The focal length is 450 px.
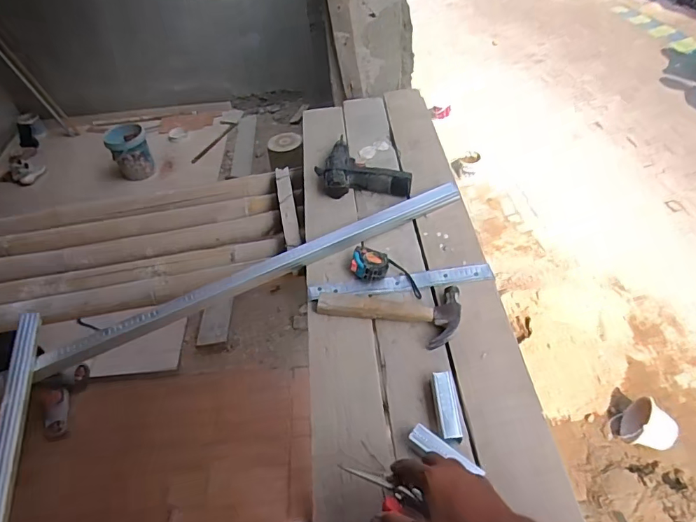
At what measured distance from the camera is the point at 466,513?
16.83 inches

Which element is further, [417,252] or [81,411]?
[81,411]

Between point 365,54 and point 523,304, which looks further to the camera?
point 523,304

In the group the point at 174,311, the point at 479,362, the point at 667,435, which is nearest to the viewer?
the point at 479,362

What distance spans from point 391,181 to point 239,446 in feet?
5.71

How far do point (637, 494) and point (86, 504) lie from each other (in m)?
2.46

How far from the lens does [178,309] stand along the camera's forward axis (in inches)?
32.88

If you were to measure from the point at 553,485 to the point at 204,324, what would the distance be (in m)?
2.22

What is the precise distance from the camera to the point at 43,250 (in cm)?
108.3

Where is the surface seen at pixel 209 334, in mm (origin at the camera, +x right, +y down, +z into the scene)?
(-772, 409, 2519)

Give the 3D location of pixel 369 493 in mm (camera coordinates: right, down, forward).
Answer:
(29, 319, 619)

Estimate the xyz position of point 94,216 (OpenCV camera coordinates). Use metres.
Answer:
(-0.705, -0.124, 1.257)

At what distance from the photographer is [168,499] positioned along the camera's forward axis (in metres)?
1.99

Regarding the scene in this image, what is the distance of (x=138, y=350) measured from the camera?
2420mm

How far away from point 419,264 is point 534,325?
183.5 centimetres

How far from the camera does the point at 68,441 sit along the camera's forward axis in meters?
2.13

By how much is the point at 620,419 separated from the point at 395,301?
2.06 meters

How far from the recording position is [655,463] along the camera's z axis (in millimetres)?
2119

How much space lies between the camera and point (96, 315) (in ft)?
3.21

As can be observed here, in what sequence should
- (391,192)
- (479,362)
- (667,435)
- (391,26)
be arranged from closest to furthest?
(479,362)
(391,192)
(391,26)
(667,435)

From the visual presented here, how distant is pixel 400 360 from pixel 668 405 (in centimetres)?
233.8

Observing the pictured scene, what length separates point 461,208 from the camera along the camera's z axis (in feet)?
3.14

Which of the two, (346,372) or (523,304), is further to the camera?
(523,304)
